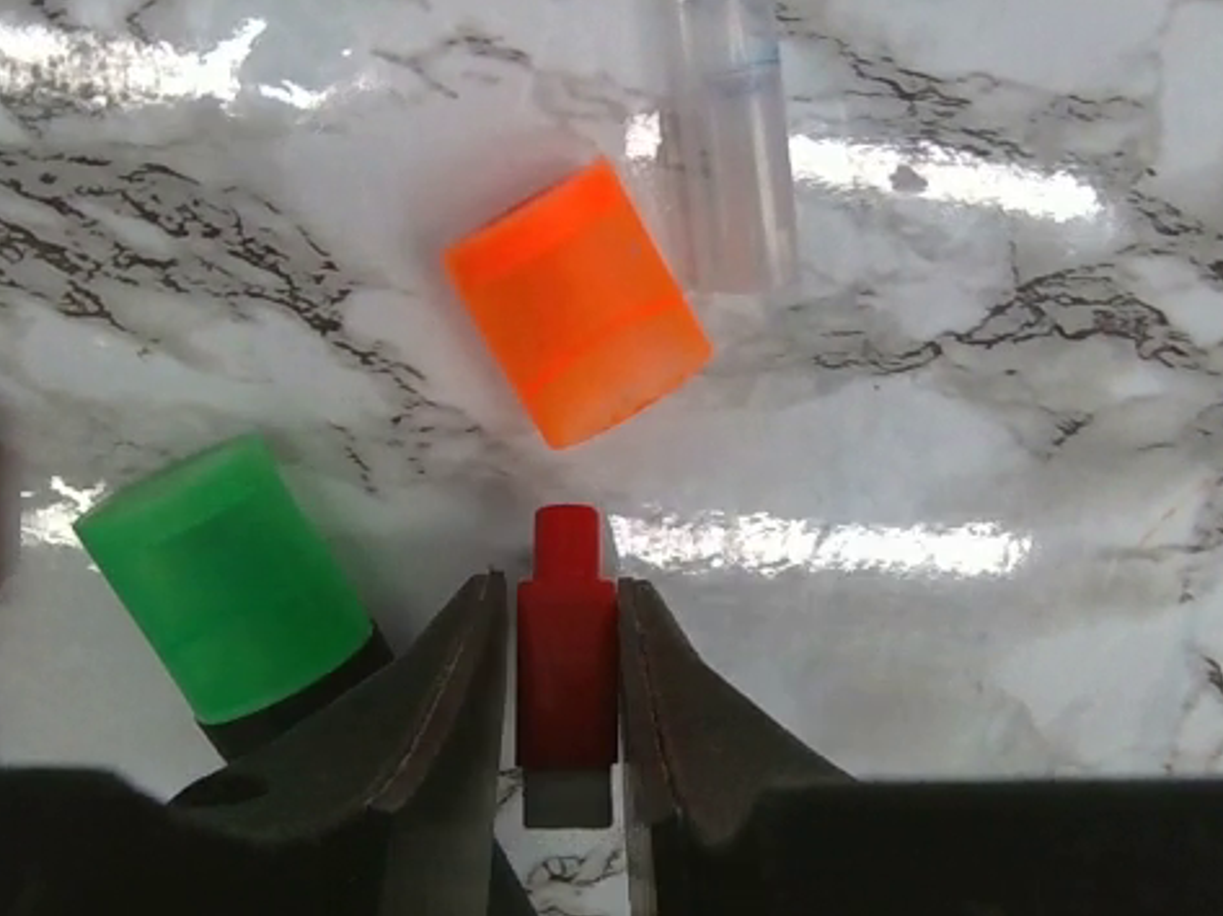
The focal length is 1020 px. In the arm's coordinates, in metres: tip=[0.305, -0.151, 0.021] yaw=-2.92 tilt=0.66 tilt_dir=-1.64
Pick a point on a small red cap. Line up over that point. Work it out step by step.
Small red cap: at (567, 661)
Spot straight below the gripper: (563, 605)
Offset right in the picture ≈ -0.002 m
Offset up in the picture ≈ -0.004 m
Picture right, in the arm's axes = (cos(yaw), sin(yaw)) = (cos(-2.92), sin(-2.92)) = (-0.976, -0.220)
Picture up, in the arm's axes = (-sin(yaw), cos(yaw)) = (0.220, -0.976)
Move = offset right * picture right + offset up * picture up = -0.002 * (-0.976, -0.220) + (-0.004) * (0.220, -0.976) = (0.001, 0.004) m
Target = tip + move = (0.305, -0.151) + (0.001, 0.004) = (0.306, -0.147) m
Distance to move = sqrt(0.001^2 + 0.004^2) = 0.004 m
Lined up to begin with (within 0.02 m)? 0.004 < 0.02, so yes
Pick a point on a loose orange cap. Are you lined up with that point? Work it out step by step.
Loose orange cap: at (577, 304)
Spot straight below the gripper: (563, 605)
Offset right in the picture ≈ 0.001 m
Offset up in the picture ≈ 0.044 m
Picture right, in the arm's axes = (cos(yaw), sin(yaw)) = (cos(-2.92), sin(-2.92)) = (-0.976, -0.220)
Picture up, in the arm's axes = (-sin(yaw), cos(yaw)) = (0.220, -0.976)
Move = offset right * picture right + offset up * picture up = 0.001 * (-0.976, -0.220) + 0.044 * (0.220, -0.976) = (0.009, -0.043) m
Target = tip + move = (0.305, -0.151) + (0.009, -0.043) = (0.314, -0.194) m
Distance to move = sqrt(0.009^2 + (-0.043)^2) = 0.044 m
Lined up (within 0.02 m)? 0.044 >= 0.02, so no
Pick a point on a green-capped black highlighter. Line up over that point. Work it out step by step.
Green-capped black highlighter: at (228, 578)
Spot straight below the gripper: (563, 605)
Offset right in the picture ≈ -0.046 m
Offset up in the picture ≈ 0.009 m
Picture right, in the arm's axes = (cos(yaw), sin(yaw)) = (cos(-2.92), sin(-2.92)) = (-0.976, -0.220)
Picture up, in the arm's axes = (-sin(yaw), cos(yaw)) = (0.220, -0.976)
Move = offset right * picture right + offset up * picture up = -0.046 * (-0.976, -0.220) + 0.009 * (0.220, -0.976) = (0.047, 0.001) m
Target = tip + move = (0.305, -0.151) + (0.047, 0.001) = (0.352, -0.150) m
Distance to move = sqrt(0.047^2 + 0.001^2) = 0.047 m
Lined up to begin with (within 0.02 m)? 0.047 >= 0.02, so no
